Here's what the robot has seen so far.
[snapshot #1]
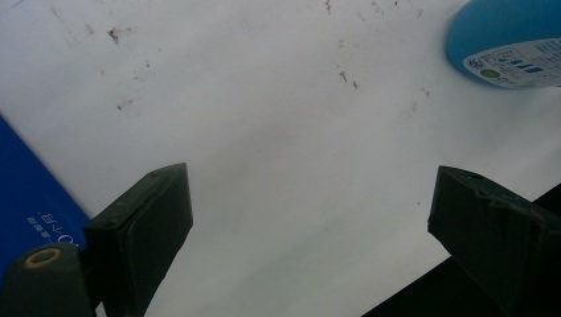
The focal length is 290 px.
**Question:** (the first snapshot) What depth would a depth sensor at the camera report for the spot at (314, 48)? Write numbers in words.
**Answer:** Seven inches.

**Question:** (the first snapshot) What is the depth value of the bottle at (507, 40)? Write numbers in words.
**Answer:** Six inches.

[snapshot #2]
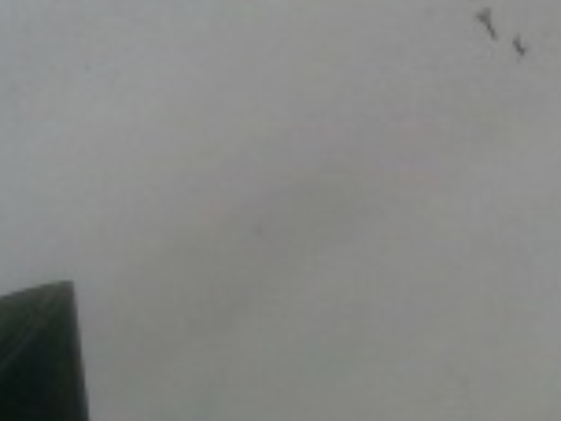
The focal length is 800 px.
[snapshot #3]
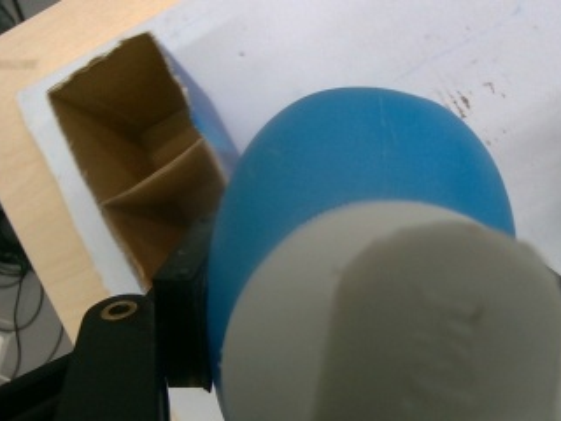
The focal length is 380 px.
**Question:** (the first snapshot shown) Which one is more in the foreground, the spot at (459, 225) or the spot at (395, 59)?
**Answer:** The spot at (459, 225).

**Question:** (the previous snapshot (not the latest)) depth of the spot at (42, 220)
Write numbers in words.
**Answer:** Eight inches.

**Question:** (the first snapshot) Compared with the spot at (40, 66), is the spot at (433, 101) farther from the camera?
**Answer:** Yes.

